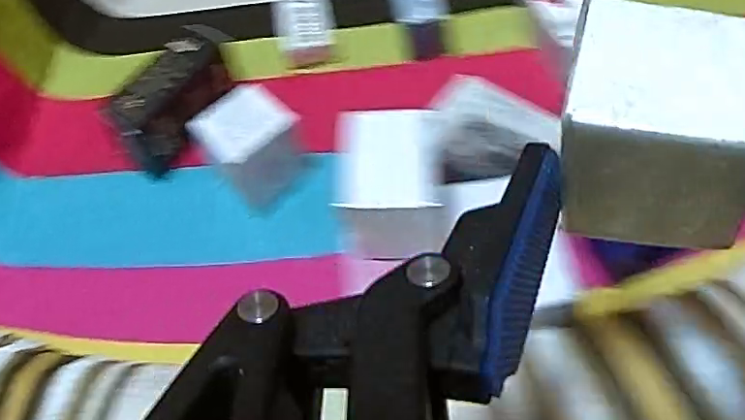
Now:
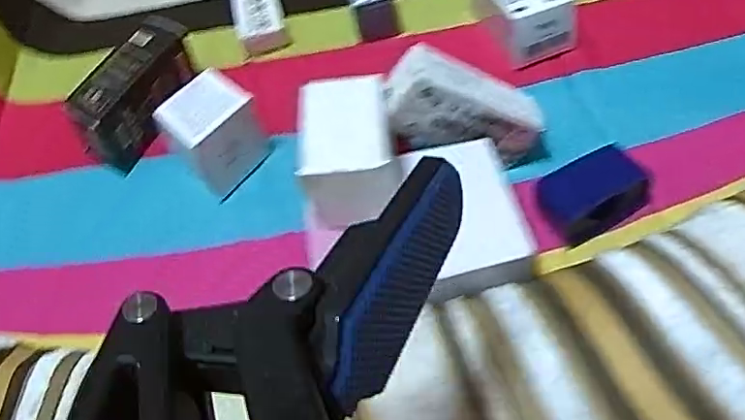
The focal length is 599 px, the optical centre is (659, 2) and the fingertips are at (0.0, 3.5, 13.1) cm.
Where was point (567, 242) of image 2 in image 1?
[613, 285]
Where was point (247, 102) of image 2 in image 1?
[287, 118]
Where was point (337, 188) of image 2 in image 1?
[375, 224]
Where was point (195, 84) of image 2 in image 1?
[233, 96]
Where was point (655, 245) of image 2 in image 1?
[702, 296]
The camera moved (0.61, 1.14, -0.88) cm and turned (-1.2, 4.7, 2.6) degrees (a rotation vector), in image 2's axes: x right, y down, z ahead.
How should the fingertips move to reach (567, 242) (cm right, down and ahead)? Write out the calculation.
In image 1: (613, 285)
Lens distortion: too large to triangulate
Estimated depth ≈ 24.6 cm
Right of the camera ≈ -4.0 cm
Down from the camera ≈ 10.6 cm
Offset = (right, down, depth) - fingertips = (-4.0, 10.6, 24.6) - (0.0, 3.5, 13.1) = (-4.0, 7.1, 11.5) cm
Between the fingers? no
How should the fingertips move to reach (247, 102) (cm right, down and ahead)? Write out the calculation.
In image 1: (287, 118)
Lens distortion: too large to triangulate
Estimated depth ≈ 22.9 cm
Right of the camera ≈ -19.3 cm
Down from the camera ≈ 4.7 cm
Offset = (right, down, depth) - fingertips = (-19.3, 4.7, 22.9) - (0.0, 3.5, 13.1) = (-19.3, 1.2, 9.8) cm
Between the fingers? no
